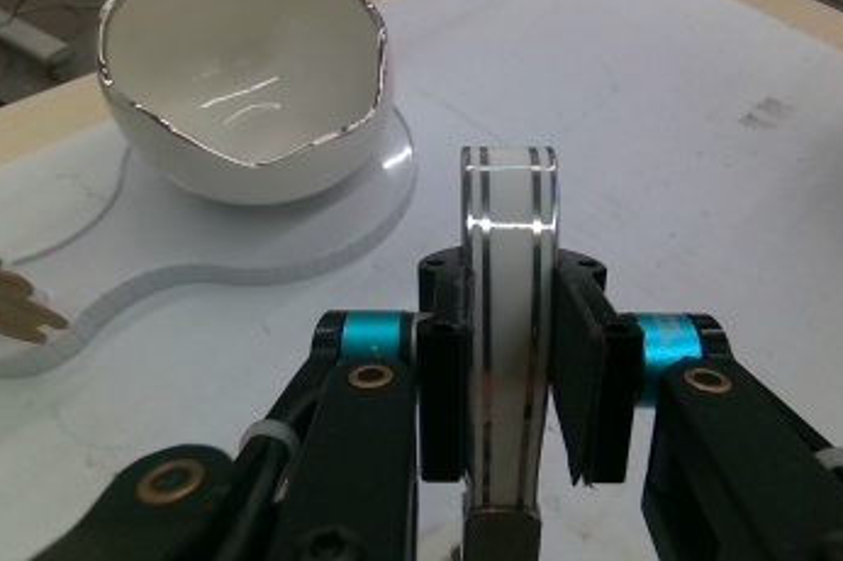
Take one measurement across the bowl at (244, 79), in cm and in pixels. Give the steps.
Physical size ≈ 12.3 cm
Edges: (103, 90), (391, 90)
Apparent size = 391 − 103 = 288 px
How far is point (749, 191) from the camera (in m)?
0.348
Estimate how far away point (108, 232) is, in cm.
27.3
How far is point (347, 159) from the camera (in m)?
0.262
